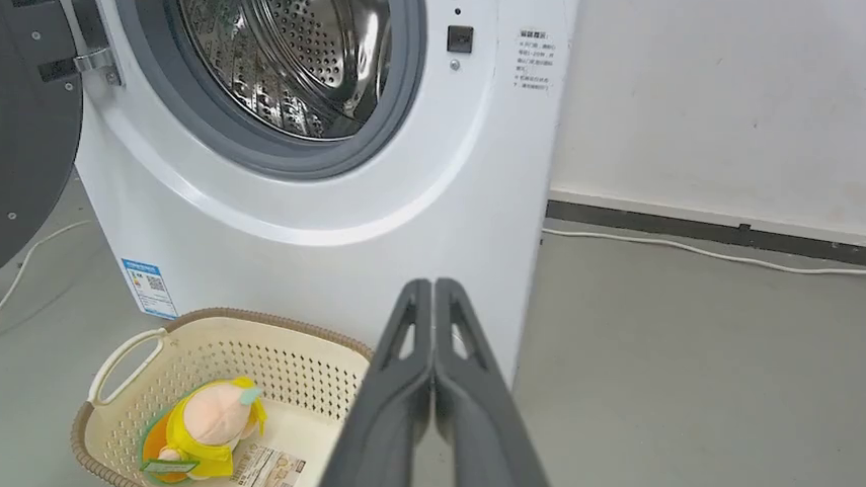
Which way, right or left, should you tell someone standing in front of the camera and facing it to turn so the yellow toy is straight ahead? right
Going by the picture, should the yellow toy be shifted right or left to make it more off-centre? left
